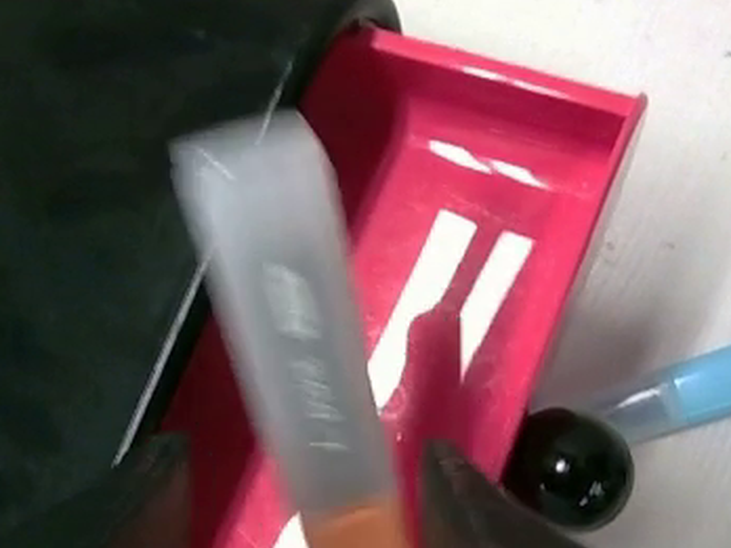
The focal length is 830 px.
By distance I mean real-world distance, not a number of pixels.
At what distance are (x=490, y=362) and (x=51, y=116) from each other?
130mm

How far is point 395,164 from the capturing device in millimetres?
240

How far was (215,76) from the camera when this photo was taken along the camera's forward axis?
0.200 m

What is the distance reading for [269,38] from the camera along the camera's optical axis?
19.9 centimetres

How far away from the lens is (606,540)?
0.323m

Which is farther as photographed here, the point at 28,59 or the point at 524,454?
the point at 28,59

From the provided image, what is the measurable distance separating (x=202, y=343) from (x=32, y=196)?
58 millimetres

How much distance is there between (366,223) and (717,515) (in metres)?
0.189

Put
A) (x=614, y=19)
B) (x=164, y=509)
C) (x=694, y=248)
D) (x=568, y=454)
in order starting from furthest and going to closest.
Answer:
1. (x=614, y=19)
2. (x=694, y=248)
3. (x=568, y=454)
4. (x=164, y=509)

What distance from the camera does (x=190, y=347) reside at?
0.631 feet

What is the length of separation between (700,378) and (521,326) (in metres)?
0.128

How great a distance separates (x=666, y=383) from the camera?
1.045 feet

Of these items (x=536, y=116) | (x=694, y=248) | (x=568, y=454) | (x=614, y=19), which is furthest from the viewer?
(x=614, y=19)

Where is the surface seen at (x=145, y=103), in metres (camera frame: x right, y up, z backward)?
(-0.053, 0.041, -0.203)

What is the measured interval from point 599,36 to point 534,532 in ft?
1.028

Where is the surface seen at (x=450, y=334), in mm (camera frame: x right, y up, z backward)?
(23, -17, -227)

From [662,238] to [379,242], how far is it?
158 mm

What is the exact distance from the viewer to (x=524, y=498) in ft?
0.618

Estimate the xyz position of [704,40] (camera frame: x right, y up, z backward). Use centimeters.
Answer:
(14.0, 9.5, -35.6)

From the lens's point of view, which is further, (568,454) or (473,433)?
(473,433)

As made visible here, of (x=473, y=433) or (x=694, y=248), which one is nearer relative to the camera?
(x=473, y=433)

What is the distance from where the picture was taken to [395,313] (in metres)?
0.232

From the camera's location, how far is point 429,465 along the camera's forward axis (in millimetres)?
127
